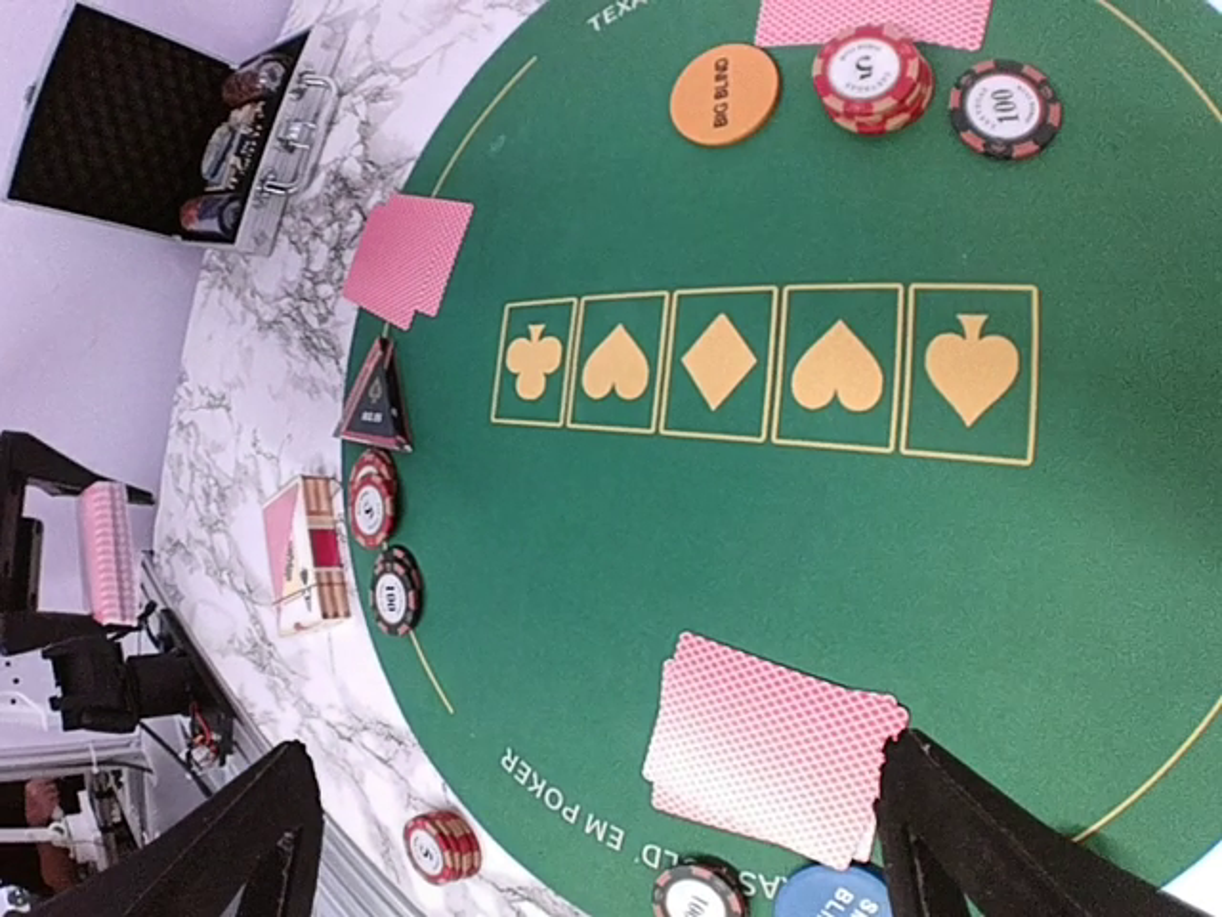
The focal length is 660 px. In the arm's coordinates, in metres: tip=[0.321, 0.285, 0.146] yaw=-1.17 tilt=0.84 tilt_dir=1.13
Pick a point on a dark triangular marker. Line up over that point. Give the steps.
Dark triangular marker: at (375, 411)
Where the gripper would land: (840, 653)
Offset right in the picture ≈ -0.243 m
Offset up in the picture ≈ 0.112 m
Picture right, in the arm's axes = (cos(yaw), sin(yaw)) = (cos(-1.17), sin(-1.17)) = (0.390, -0.921)
Picture up, in the arm's axes = (-sin(yaw), cos(yaw)) = (0.921, 0.390)
Move = offset right * picture right + offset up * picture up = -0.243 * (0.390, -0.921) + 0.112 * (0.921, 0.390) = (0.008, 0.267) m
Target = tip + move = (0.321, 0.285) + (0.008, 0.267) = (0.329, 0.552) m
Length of the move = sqrt(0.008^2 + 0.267^2) = 0.267 m
Already lined up (within 0.02 m)? 0.267 >= 0.02, so no
